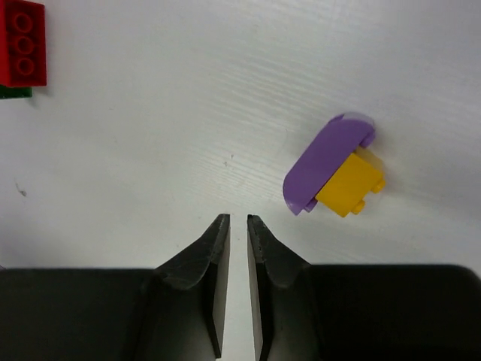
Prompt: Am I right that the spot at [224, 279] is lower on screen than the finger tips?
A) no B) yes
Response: B

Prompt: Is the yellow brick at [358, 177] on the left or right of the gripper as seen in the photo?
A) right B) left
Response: A

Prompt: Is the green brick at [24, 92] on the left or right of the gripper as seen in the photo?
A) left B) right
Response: A

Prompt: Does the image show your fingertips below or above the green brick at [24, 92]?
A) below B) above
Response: A

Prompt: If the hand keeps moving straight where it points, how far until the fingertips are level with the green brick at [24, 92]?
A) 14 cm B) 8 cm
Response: A

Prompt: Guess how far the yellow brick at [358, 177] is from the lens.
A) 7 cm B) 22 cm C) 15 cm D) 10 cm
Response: C

